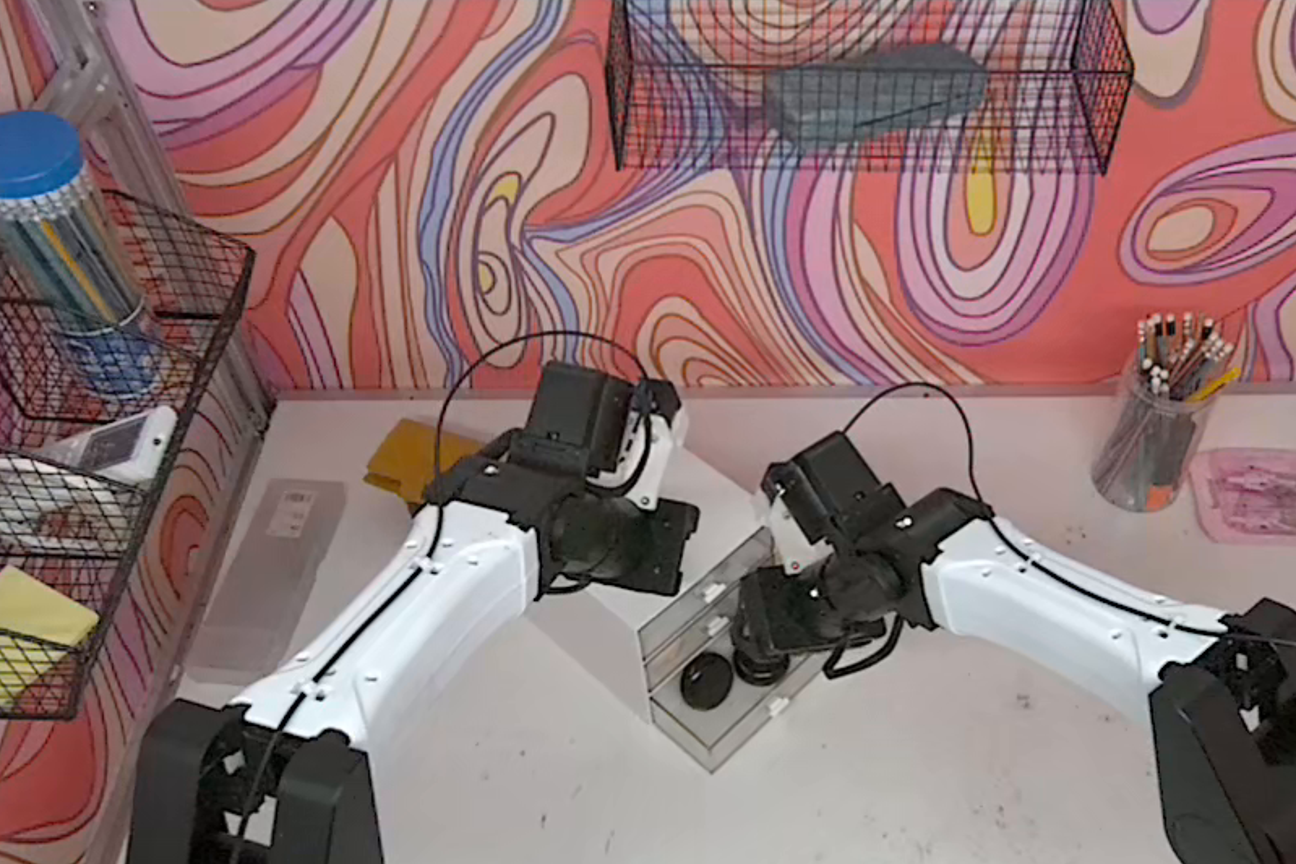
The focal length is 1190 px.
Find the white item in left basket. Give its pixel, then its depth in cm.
(132, 449), 74.1 cm
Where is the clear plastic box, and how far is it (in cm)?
(297, 519), 109.0 cm
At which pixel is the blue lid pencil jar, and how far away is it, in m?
(31, 172), 0.711 m
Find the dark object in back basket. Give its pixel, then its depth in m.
(910, 78), 0.892 m
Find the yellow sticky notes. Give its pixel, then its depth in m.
(12, 633), 0.639 m
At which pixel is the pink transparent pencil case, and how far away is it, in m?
(1243, 496), 1.133 m
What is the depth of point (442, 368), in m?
1.24
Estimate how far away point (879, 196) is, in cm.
110.4
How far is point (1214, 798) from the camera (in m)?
0.55
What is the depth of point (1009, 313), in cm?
120.1
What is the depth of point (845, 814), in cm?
93.3
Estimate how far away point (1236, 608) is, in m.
0.59
